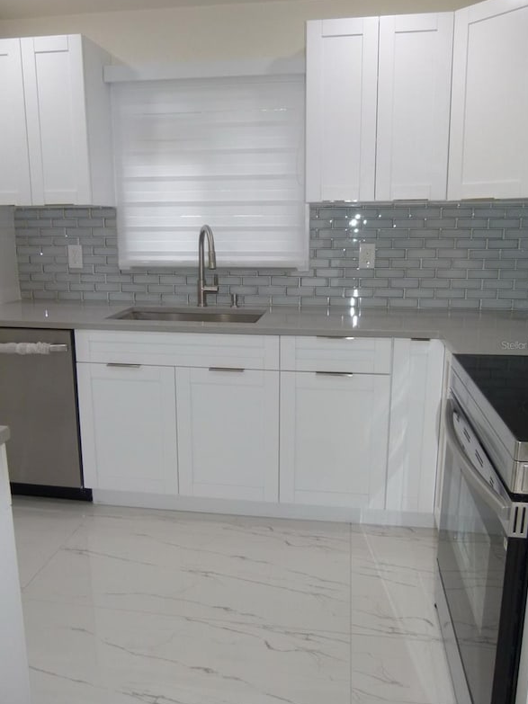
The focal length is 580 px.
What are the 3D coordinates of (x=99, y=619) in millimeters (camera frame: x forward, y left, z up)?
(1994, 569, -926)

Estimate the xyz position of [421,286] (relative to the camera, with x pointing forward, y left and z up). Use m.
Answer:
(2.86, -0.78, 0.33)

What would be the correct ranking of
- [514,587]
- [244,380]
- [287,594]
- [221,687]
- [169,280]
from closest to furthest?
[514,587] → [221,687] → [287,594] → [244,380] → [169,280]

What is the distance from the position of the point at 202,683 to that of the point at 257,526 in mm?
895

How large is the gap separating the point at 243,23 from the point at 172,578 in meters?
2.54

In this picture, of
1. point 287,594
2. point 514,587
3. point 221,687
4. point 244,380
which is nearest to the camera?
point 514,587

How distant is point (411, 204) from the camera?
275 cm

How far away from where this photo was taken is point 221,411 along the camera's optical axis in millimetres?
2545

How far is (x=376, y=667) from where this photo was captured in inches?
70.4

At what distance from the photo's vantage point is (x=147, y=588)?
2152 mm

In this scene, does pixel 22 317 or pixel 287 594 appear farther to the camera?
pixel 22 317

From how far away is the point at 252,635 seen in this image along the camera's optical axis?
1917 mm

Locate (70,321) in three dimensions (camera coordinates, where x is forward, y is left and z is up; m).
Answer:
(2.57, 0.87, 0.14)

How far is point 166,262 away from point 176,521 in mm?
1320

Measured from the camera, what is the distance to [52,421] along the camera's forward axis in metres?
2.68

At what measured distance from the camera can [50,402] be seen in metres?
2.66

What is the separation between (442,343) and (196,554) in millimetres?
1318

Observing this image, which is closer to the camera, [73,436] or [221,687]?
[221,687]

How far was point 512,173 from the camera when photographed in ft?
7.71

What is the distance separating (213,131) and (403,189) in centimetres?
103

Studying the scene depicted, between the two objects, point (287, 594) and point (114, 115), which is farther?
point (114, 115)

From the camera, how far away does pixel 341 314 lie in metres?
2.75

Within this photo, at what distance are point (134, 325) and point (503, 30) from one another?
1.92 meters
